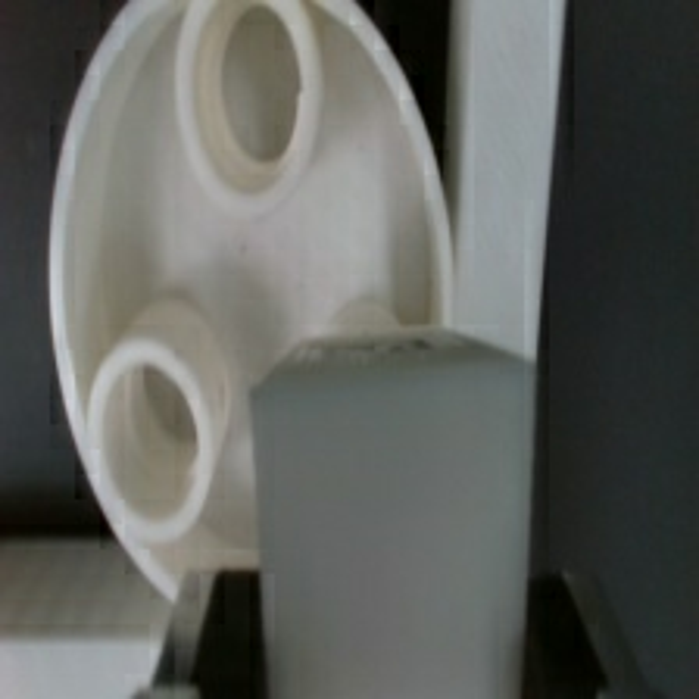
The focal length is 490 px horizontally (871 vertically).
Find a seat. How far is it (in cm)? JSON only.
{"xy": [351, 244], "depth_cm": 14.2}
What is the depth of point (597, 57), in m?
0.138
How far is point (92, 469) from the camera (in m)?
0.134
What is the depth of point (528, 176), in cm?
11.4
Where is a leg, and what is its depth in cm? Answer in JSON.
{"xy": [388, 500], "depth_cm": 7.1}
